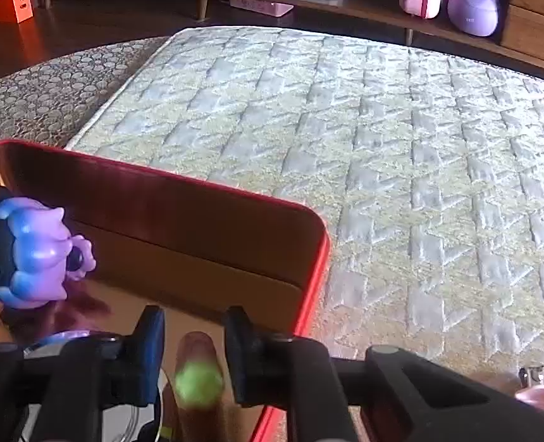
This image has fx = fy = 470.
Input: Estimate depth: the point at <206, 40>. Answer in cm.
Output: 42.3 cm.
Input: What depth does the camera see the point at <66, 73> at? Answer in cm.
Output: 41.1 cm.
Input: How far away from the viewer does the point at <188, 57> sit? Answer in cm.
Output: 39.9 cm.
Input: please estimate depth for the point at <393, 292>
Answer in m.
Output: 0.240 m.
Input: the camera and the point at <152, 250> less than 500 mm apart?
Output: Yep.
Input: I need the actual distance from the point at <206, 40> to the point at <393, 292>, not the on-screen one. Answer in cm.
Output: 30.3 cm.
